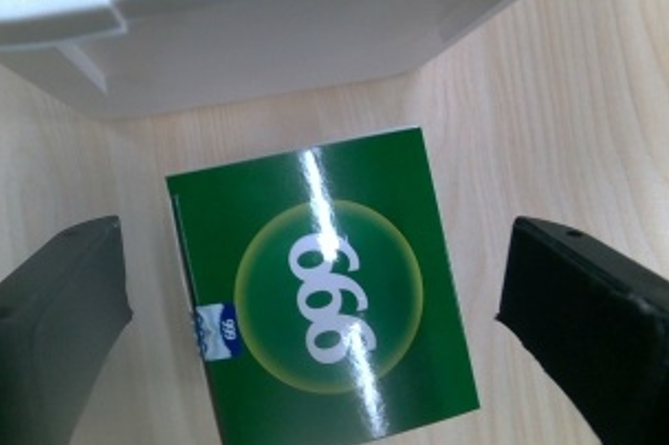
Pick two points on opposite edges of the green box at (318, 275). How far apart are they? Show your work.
Actual size ≈ 8.3 cm
Opposite edges: (293, 153), (353, 444)
Apparent size = √((353 − 293)² + (444 − 153)²) = 297 px
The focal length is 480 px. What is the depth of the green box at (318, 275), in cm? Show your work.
Depth = focal length × actual size ÷ apparent size = 480 × 8.3 ÷ 297 = 13.4 cm
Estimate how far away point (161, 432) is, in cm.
20.3
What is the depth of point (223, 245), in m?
0.132
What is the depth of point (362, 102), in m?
0.214
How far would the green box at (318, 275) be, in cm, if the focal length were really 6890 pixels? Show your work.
Depth = focal length × actual size ÷ apparent size = 6890 × 8.3 ÷ 297 = 192.5 cm
